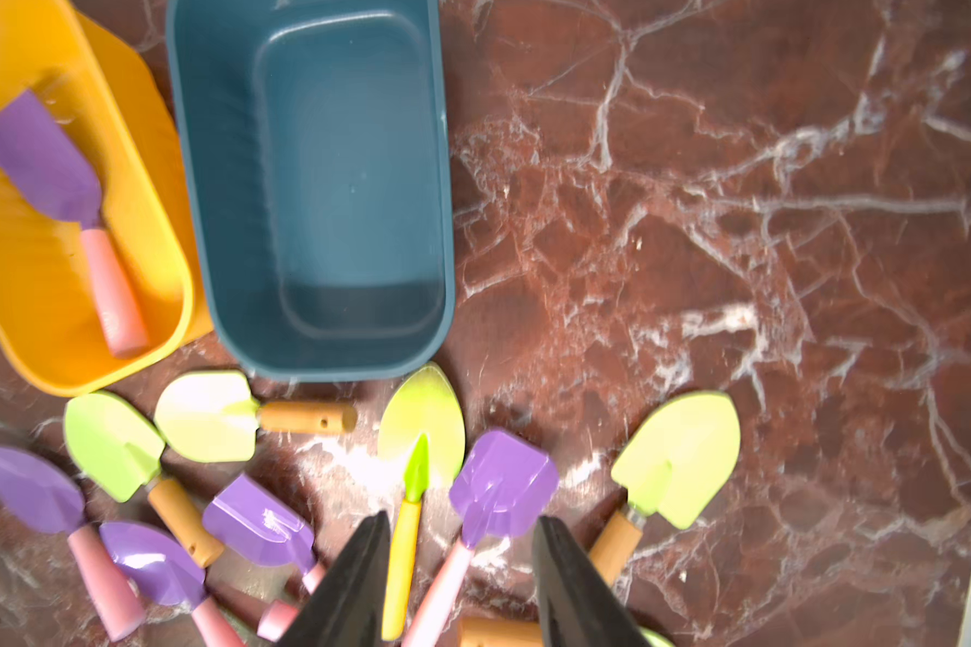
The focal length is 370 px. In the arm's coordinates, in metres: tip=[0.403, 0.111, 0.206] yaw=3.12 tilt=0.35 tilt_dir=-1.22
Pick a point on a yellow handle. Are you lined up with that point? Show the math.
Yellow handle: pixel (403, 543)
Going straight down, the gripper lands at: (495, 354)
Gap right in the picture ~ -0.071 m
Gap up in the picture ~ -0.146 m
Picture right, in the arm's axes = (cos(yaw), sin(yaw)) = (cos(3.12), sin(3.12)) = (-1.000, 0.022)
Picture up, in the arm's axes = (-sin(yaw), cos(yaw)) = (-0.022, -1.000)
Move = gap right * picture right + gap up * picture up = -0.071 * (-1.000, 0.022) + (-0.146) * (-0.022, -1.000) = (0.074, 0.144) m
New position = tip + move = (0.403, 0.111) + (0.074, 0.144) = (0.477, 0.255) m
Length of the move = sqrt(0.074**2 + 0.144**2) = 0.162 m
Lined up (within 0.02 m)? 0.162 >= 0.02, so no
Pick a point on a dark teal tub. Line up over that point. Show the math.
Dark teal tub: pixel (309, 75)
Going straight down, the gripper lands at: (495, 354)
Gap right in the picture ~ -0.141 m
Gap up in the picture ~ 0.194 m
Picture right, in the arm's axes = (cos(yaw), sin(yaw)) = (cos(3.12), sin(3.12)) = (-1.000, 0.022)
Picture up, in the arm's axes = (-sin(yaw), cos(yaw)) = (-0.022, -1.000)
Move = gap right * picture right + gap up * picture up = -0.141 * (-1.000, 0.022) + 0.194 * (-0.022, -1.000) = (0.137, -0.197) m
New position = tip + move = (0.403, 0.111) + (0.137, -0.197) = (0.540, -0.086) m
Length of the move = sqrt(0.137**2 + (-0.197)**2) = 0.240 m
Lined up before moving (within 0.02 m)? 0.240 >= 0.02, so no
